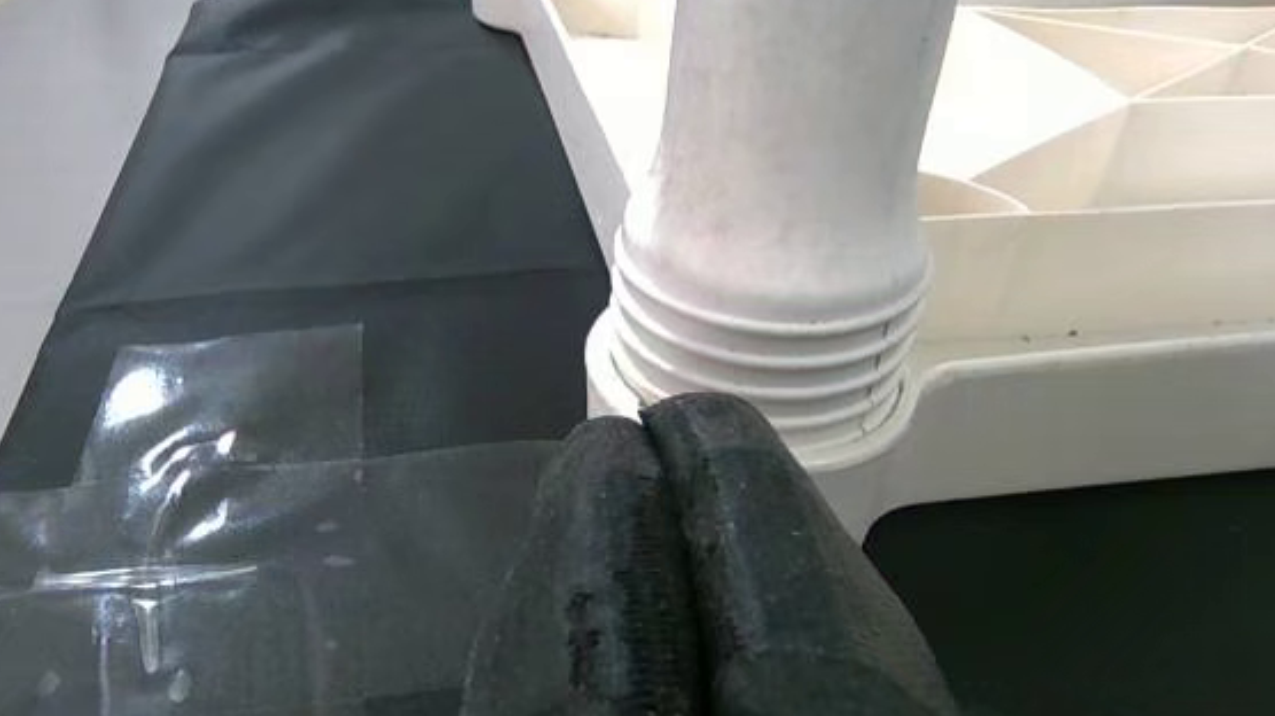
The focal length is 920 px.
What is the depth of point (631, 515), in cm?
7.0
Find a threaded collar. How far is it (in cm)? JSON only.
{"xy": [769, 317], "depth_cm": 14.7}
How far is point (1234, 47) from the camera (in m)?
0.301
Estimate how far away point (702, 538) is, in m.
0.069
